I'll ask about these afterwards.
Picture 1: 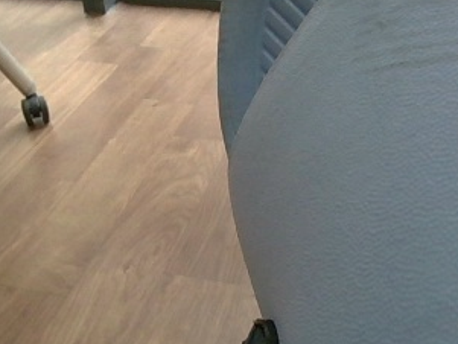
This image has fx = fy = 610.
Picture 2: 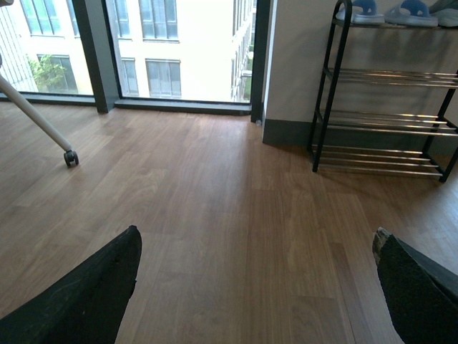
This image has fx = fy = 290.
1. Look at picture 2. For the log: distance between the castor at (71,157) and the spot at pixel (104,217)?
roughly 16.9 in
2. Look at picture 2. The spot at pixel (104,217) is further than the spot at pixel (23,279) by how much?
Something like 7.6 in.
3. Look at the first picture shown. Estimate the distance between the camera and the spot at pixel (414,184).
Depth: 2.8 in.
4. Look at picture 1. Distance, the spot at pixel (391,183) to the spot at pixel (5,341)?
I get 29.0 in.
